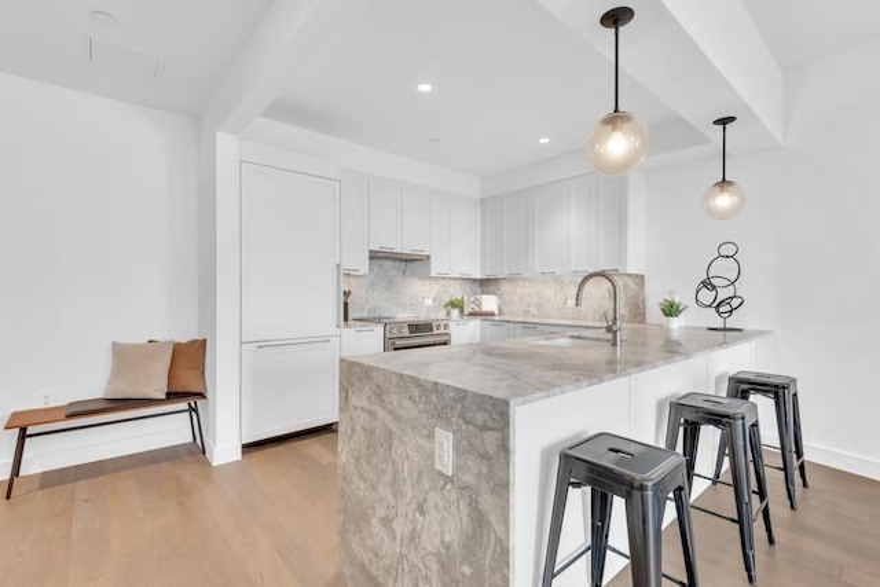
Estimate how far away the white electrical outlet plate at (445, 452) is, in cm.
136.7
